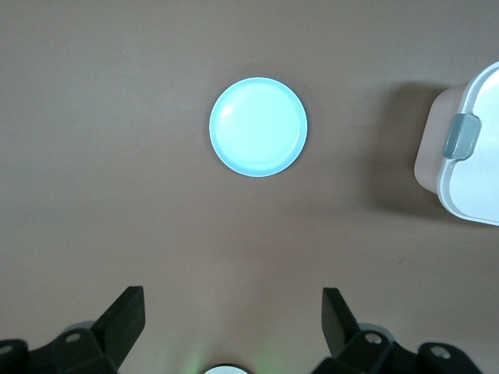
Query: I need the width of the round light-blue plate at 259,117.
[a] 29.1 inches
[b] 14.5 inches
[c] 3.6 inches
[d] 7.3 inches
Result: [d] 7.3 inches
